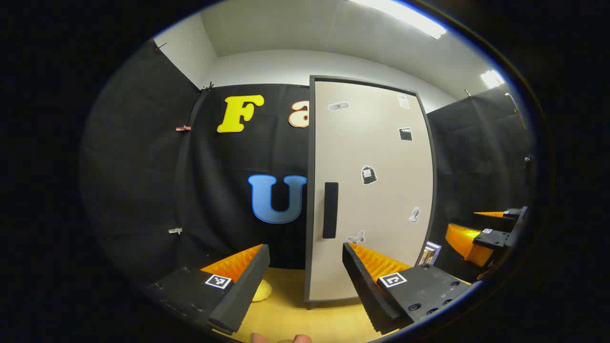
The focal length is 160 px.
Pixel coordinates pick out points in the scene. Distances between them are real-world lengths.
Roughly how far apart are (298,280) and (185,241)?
733mm

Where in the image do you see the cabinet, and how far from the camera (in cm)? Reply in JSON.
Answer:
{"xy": [371, 190], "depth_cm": 34.7}

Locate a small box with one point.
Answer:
[430, 253]

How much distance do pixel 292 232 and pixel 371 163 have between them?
1.978 feet

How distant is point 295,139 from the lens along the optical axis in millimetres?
836

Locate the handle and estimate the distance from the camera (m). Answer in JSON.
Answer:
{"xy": [330, 209], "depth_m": 0.330}

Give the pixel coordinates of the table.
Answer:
(305, 319)

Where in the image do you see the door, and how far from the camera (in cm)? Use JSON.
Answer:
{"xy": [376, 157], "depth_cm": 35.5}

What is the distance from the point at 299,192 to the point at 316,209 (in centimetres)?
43.2

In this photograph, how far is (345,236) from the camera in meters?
0.34

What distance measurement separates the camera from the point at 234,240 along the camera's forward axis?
0.73m

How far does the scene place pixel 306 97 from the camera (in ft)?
3.02

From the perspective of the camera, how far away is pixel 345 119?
367 millimetres

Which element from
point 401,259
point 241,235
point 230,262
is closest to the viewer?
point 230,262

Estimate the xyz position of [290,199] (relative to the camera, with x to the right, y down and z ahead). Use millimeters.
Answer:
(-68, 155, 769)

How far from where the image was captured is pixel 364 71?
0.93m

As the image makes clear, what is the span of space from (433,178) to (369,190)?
0.23 m

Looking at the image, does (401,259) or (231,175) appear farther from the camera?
(231,175)

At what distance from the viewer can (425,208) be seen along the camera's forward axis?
0.34 metres

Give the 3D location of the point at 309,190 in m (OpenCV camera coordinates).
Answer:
(0.013, 0.046, 0.353)

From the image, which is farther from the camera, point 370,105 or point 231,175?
point 231,175

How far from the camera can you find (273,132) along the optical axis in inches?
32.60
